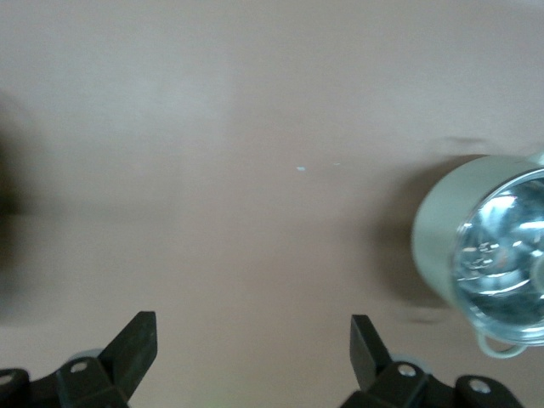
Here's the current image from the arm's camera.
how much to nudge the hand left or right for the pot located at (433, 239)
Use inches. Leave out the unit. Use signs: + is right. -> +9.1
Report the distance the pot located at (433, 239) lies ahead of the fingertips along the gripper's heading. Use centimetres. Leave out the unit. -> 29.3
